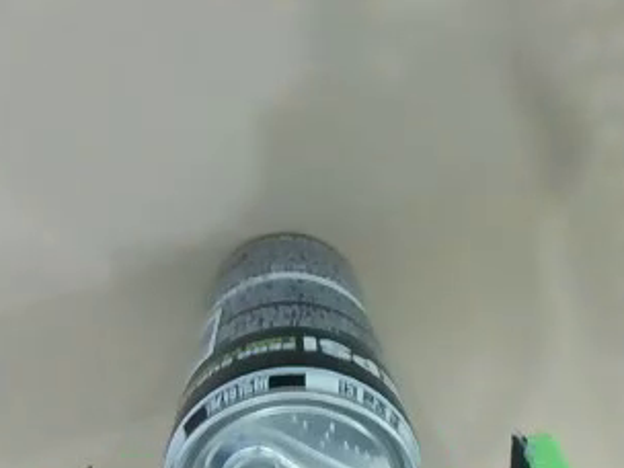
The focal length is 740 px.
excess range of pixel (427, 157) relative to the can seen at (290, 423): 10 cm
depth at pixel (97, 310): 27 cm
pixel (427, 157) distance from the can seen at (290, 423): 13 cm
farther from lens, pixel (503, 411) or pixel (97, 31): pixel (503, 411)
camera range to pixel (407, 37): 26 cm
